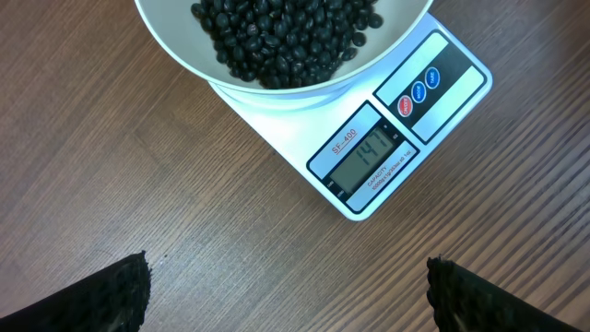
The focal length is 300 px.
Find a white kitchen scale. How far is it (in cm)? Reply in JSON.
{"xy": [355, 141], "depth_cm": 22.3}
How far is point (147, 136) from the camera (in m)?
0.262
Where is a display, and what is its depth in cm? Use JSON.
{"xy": [373, 148], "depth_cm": 22.3}
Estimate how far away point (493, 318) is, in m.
0.069
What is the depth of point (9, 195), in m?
0.273
